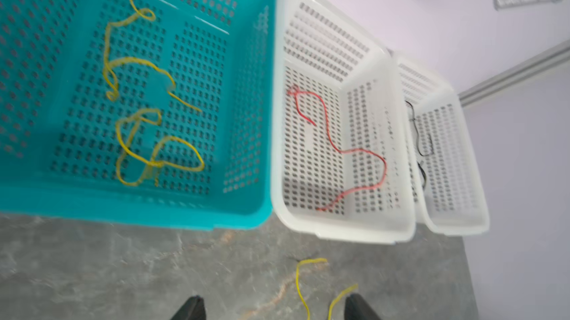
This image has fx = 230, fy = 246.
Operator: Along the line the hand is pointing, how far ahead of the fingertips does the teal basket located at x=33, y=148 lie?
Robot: 15.8 cm from the fingertips.
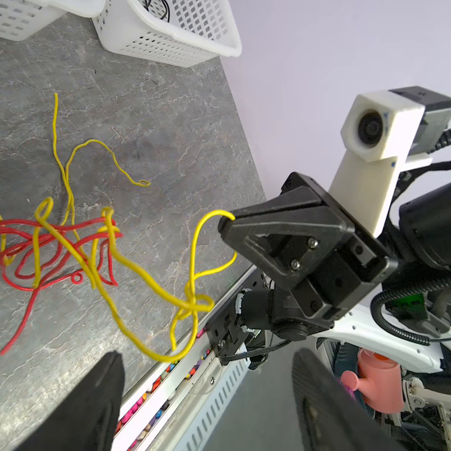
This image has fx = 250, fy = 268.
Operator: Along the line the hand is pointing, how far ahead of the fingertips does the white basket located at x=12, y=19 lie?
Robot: 21.9 cm from the fingertips.
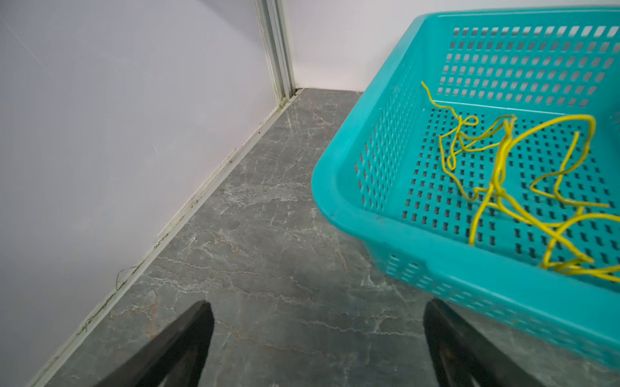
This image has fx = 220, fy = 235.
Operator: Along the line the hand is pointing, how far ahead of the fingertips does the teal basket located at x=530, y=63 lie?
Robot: 24.2 cm from the fingertips.
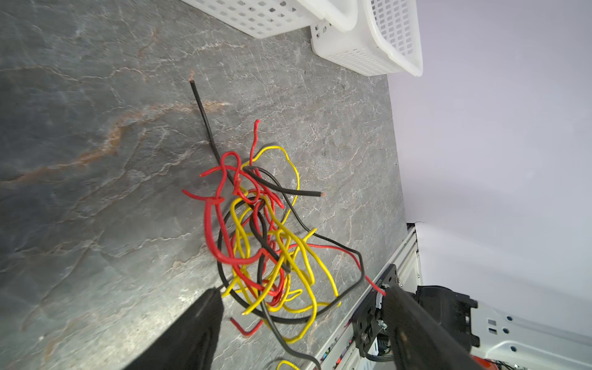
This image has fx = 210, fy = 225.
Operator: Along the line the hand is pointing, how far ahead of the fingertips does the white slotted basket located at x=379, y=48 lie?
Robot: 24.5 cm from the fingertips.
